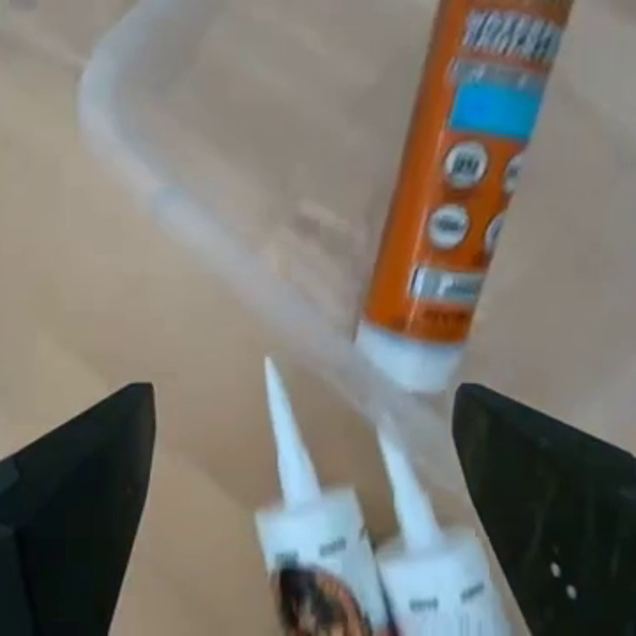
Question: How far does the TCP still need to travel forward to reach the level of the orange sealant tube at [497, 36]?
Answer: The along-axis distance from the fingertips to the orange sealant tube at [497, 36] works out to 0.135 metres.

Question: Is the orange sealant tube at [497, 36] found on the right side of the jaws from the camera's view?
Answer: Yes

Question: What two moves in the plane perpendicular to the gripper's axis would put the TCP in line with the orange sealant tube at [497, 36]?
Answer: To line the gripper up with the orange sealant tube at [497, 36] in its own frame, it should move 0.076 metres right and 0.078 metres up.

